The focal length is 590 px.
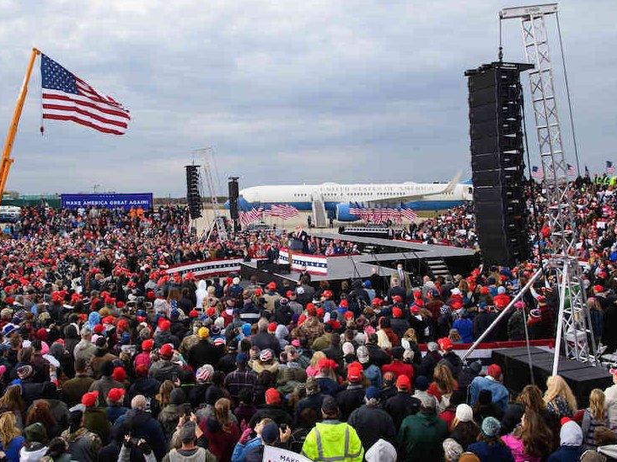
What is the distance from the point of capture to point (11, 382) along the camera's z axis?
22.3ft

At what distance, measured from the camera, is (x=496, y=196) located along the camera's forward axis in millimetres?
8902

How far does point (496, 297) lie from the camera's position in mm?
12169

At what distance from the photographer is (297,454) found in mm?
4487

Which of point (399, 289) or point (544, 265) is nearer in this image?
point (544, 265)

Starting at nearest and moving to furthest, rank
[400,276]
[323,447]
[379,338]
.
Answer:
[323,447]
[379,338]
[400,276]

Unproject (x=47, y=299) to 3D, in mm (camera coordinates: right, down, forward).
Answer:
(-6080, 1593, 13366)

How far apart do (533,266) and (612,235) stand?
834 centimetres

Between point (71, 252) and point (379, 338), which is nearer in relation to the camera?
point (379, 338)

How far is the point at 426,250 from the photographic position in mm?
22641

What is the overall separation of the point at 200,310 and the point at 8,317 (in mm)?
3982

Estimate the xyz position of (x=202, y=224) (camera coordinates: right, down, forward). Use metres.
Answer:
(-10.60, -0.67, 58.27)

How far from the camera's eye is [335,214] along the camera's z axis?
57.1 meters

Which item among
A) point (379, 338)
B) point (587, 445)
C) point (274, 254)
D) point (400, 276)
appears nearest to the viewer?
point (587, 445)

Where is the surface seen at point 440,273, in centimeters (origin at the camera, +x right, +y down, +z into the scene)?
(458, 150, 2078)

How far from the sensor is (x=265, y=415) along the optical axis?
215 inches

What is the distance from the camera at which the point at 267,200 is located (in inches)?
2424

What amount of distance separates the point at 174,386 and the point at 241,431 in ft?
3.11

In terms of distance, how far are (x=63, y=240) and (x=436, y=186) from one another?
159 ft

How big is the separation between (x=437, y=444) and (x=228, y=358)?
3.28m

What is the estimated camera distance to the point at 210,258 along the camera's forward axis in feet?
76.4

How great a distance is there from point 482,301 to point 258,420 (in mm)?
7219
